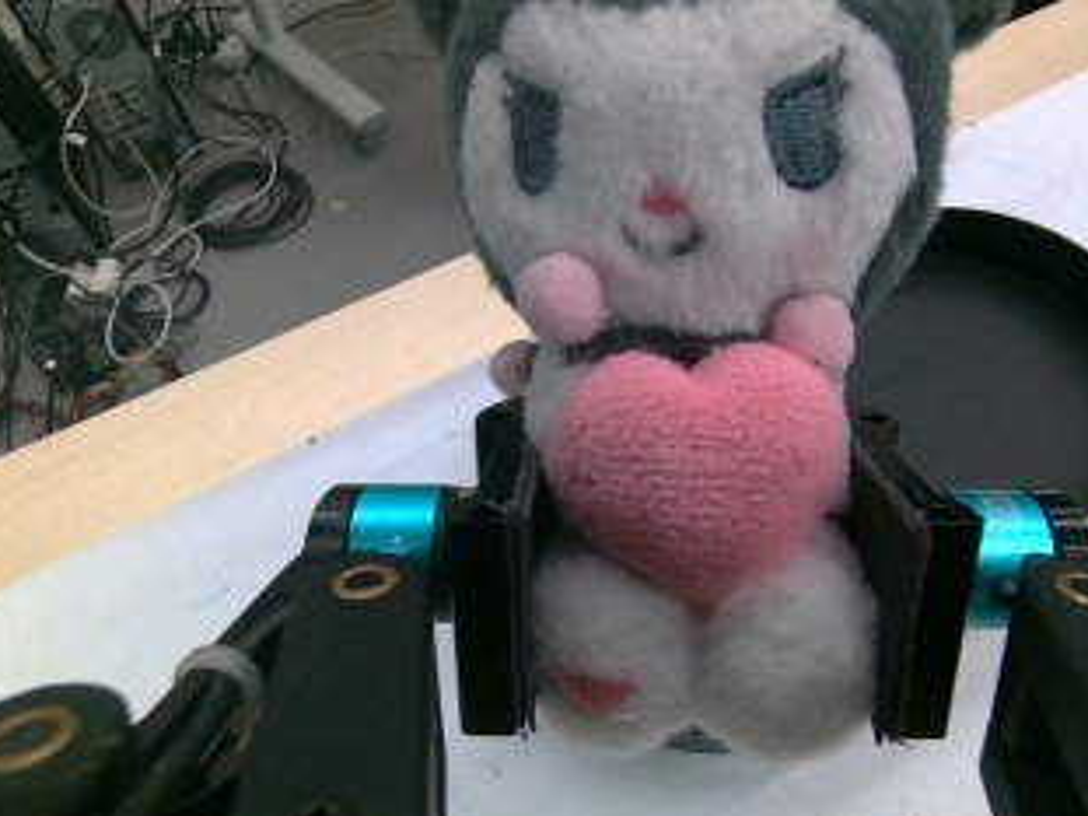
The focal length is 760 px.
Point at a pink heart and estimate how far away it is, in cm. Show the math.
Position in the image: (694, 474)
Opposite edges: (592, 366), (805, 537)
Span in pixels = sqrt((805 - 592)^2 + (537 - 366)^2) = 273 px
True span ≈ 2.3 cm
Distance = focal length * true span / span in pixels = 760 * 2.3 / 273 = 6.4 cm
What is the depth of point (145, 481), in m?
0.33
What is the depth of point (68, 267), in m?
1.24
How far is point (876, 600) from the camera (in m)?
0.07
